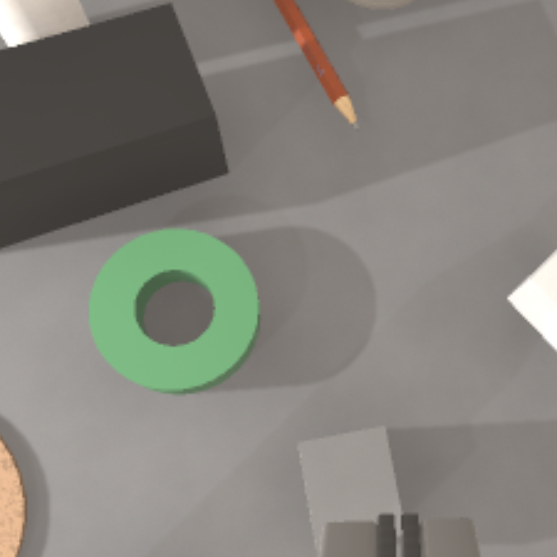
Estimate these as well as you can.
(1) Which object has the greater depth, point (271,147) or point (370,434)?
Solution: Point (271,147).
(2) Which object has the greater depth, point (422,308) or the block near (350,479)?
Solution: Point (422,308).
(3) Which object has the greater depth, point (186,6) or point (204,362)?
Solution: Point (186,6).
(4) What depth does the camera see point (241,125) at? Use centimetres.
Solution: 34.4 centimeters.
(5) dist point (204,362) to the block near (350,479)? Use centimetres.
Solution: 7.6 centimeters.
(6) What is the distance between point (241,125) and point (422,308), measured point to point? Use centimetres.
Solution: 12.0 centimeters.
